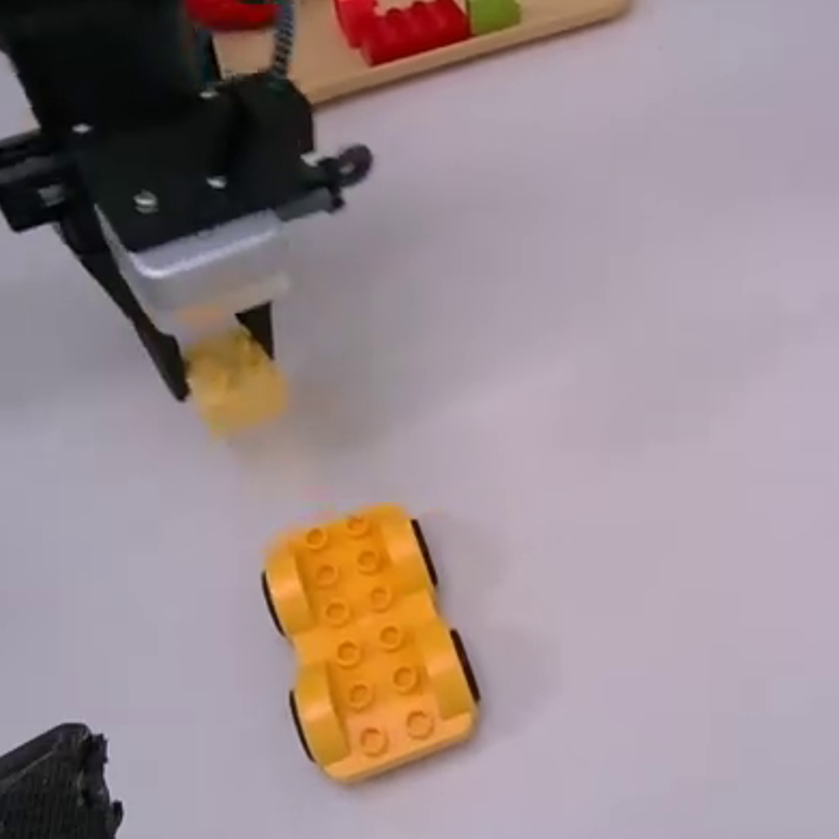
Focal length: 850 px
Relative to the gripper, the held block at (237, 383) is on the left.
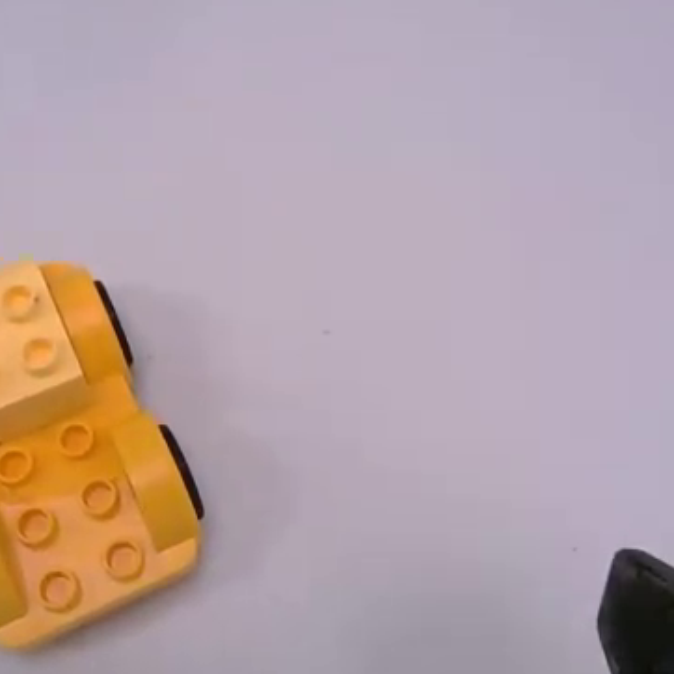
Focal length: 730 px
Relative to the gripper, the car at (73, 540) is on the left.
